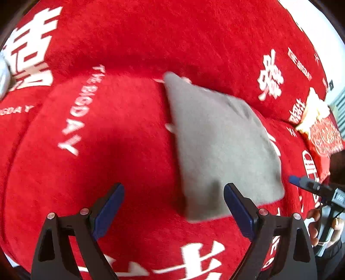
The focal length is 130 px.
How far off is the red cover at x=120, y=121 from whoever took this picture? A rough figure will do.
That's 19 cm.

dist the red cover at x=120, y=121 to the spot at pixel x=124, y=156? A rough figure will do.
About 6 cm.

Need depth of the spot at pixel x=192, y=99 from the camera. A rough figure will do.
21 cm from the camera.

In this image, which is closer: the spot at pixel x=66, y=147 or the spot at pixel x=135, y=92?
Closer: the spot at pixel x=66, y=147

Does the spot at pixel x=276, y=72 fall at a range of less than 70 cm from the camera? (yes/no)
Yes

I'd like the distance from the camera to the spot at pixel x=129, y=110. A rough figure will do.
21 cm from the camera.

